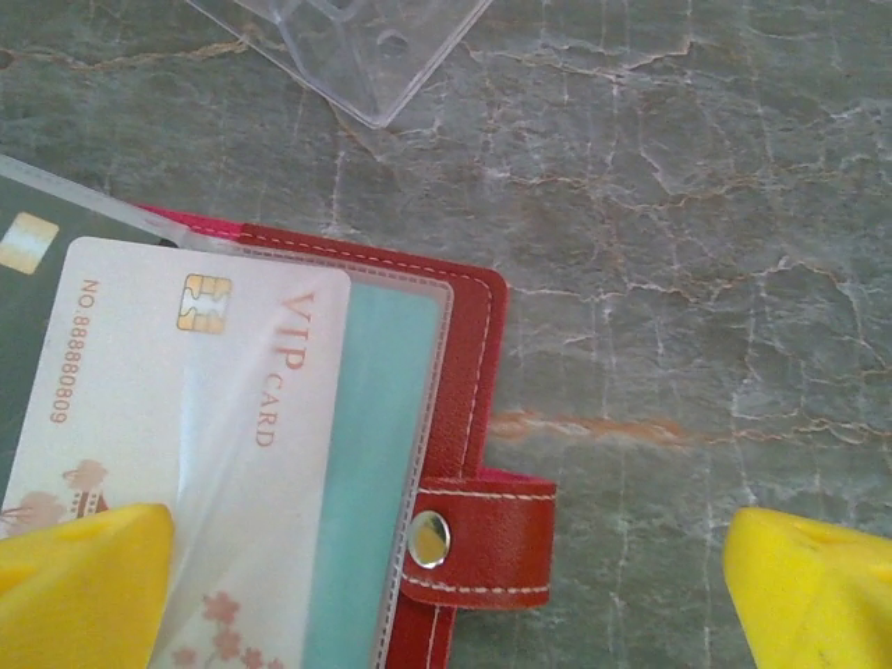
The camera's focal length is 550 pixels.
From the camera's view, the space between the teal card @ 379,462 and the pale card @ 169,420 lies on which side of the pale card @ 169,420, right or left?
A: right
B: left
A
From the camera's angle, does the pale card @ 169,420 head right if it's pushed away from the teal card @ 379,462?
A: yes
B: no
B
